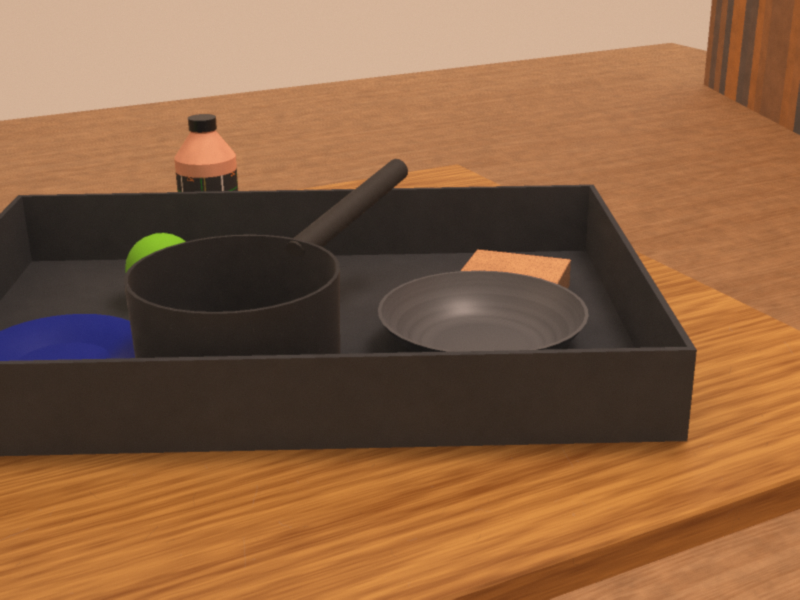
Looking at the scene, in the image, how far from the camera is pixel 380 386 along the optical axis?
2.597 ft

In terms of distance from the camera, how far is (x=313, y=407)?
2.615 ft

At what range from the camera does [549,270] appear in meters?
1.05

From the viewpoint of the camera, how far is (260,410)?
797 mm

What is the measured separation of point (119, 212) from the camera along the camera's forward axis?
3.768 ft

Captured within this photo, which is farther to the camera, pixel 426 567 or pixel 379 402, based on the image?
pixel 379 402

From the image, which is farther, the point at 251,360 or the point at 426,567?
the point at 251,360

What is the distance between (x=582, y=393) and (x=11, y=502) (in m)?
0.41

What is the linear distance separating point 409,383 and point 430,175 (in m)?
0.70

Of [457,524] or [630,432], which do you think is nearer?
[457,524]

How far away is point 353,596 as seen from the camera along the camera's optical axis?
0.65 meters

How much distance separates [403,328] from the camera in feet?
3.15

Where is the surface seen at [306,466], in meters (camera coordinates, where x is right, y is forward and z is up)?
(-0.067, 0.789, -0.119)

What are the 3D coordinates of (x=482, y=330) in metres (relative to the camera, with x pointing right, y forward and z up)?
(0.074, 0.983, -0.027)

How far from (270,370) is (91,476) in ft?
0.48

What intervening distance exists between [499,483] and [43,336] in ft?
1.46

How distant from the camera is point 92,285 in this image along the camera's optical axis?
110.3cm
